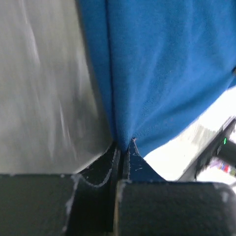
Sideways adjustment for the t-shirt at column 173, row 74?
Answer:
right 3.8 cm
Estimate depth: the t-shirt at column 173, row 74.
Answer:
15.7 cm
